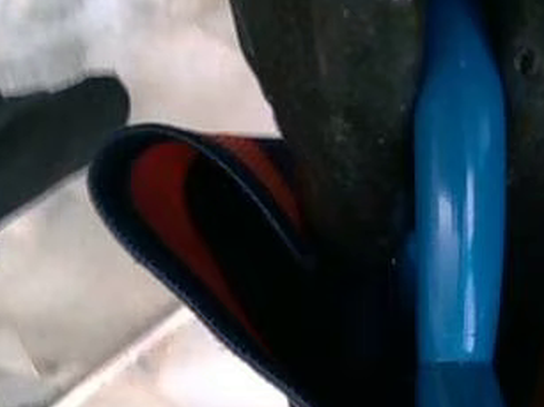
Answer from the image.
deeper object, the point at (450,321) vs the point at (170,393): the point at (170,393)
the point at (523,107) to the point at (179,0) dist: 81.2 centimeters
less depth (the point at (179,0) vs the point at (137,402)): the point at (179,0)
